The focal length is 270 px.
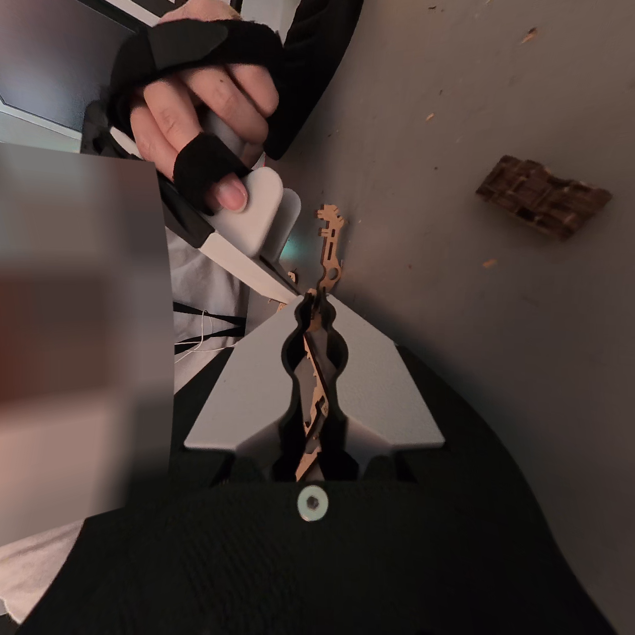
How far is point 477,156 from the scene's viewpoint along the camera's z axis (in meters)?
0.098

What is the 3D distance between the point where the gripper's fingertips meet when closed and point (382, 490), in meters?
0.113

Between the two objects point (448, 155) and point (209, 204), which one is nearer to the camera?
point (448, 155)

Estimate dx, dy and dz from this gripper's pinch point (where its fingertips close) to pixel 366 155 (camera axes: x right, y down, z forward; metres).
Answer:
(0.031, -0.085, 0.007)

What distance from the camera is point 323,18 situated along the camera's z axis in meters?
0.202

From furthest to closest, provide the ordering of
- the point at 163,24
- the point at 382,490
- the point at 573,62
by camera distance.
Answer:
the point at 163,24
the point at 573,62
the point at 382,490

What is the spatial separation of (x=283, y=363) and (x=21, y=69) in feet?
8.107

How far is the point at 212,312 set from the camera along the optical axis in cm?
36.2

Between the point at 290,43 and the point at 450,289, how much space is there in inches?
12.65

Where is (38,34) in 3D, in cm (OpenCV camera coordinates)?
(-130.9, -132.8, 125.2)

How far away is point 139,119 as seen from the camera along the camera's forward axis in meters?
0.152

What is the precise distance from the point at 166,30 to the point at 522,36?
15.6cm

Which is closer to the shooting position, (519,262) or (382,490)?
(382,490)

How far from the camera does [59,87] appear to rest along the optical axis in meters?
1.498

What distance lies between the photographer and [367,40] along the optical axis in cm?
17.8

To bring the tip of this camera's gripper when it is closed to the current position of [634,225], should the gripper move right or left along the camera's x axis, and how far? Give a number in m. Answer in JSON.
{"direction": "right", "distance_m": 0.075}

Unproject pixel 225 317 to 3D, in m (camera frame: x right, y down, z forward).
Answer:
(-0.122, -0.001, 0.354)

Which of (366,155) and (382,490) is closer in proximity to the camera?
(382,490)

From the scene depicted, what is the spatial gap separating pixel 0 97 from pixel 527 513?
2887mm

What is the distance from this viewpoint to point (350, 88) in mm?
189

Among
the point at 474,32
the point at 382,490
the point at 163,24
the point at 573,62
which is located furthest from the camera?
the point at 163,24

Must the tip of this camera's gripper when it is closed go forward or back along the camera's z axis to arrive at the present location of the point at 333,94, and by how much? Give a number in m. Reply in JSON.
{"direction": "forward", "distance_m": 0.059}

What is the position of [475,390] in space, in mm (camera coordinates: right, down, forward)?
(52, 24, 87)

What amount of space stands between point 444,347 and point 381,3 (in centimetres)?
22.3

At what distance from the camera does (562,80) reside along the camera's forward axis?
0.078 meters

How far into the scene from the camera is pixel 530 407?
2.91 inches

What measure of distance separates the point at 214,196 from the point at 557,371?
0.542ft
